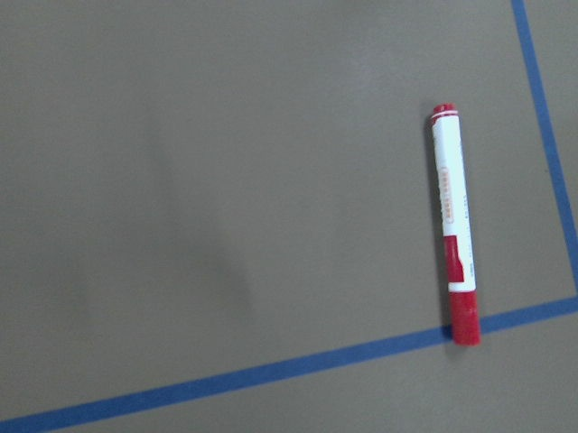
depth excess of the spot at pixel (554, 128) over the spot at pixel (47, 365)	2.4 inches.
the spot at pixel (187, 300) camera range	8.9 inches.
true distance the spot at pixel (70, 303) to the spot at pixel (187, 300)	2.3 inches.
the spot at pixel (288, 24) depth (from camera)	9.9 inches.
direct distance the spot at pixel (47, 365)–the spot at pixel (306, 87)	8.2 inches.
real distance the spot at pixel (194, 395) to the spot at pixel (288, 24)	8.6 inches.
